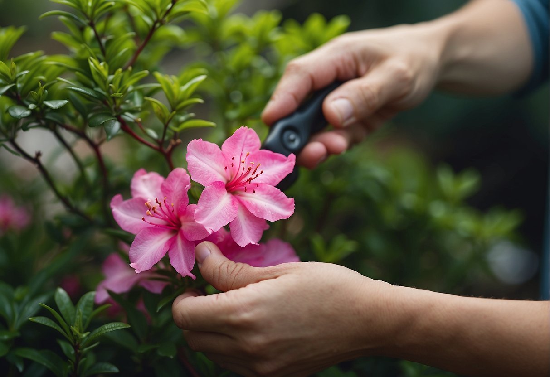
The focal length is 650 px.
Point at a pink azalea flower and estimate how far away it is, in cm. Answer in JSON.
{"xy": [239, 185], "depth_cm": 44.9}
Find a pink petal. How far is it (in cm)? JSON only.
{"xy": [266, 202], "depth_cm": 44.3}
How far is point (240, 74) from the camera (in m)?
0.614
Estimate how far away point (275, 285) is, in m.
0.411
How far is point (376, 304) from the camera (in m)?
0.424
